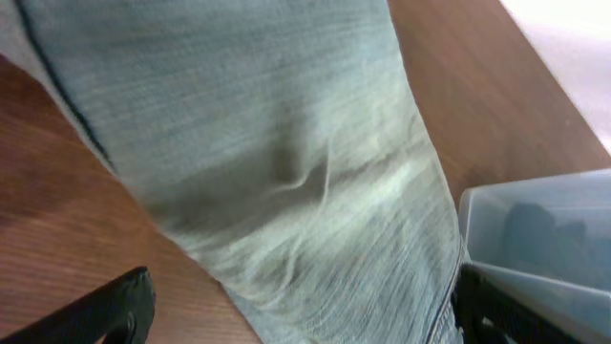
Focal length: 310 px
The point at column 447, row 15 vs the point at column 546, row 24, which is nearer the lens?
point at column 447, row 15
